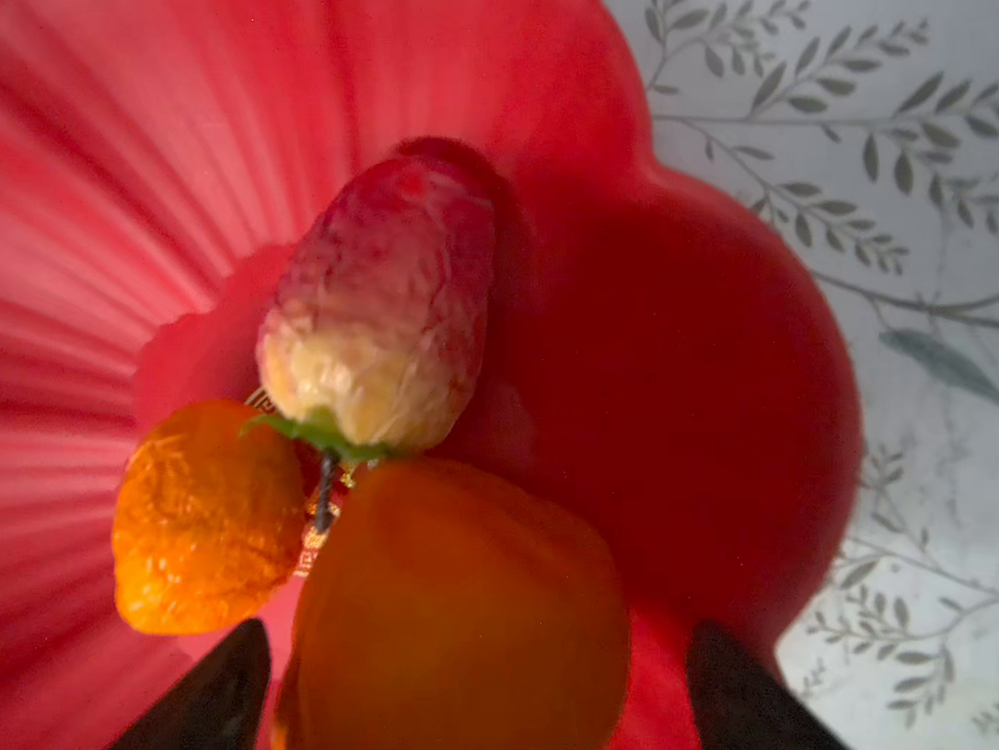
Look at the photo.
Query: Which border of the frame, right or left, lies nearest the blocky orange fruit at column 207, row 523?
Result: Left.
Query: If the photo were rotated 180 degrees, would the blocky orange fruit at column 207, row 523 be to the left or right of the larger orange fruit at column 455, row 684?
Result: Right.
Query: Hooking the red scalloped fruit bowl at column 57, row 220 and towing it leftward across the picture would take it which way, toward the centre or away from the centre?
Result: Away from the centre.
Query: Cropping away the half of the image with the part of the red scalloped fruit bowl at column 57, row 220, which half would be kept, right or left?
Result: Right.
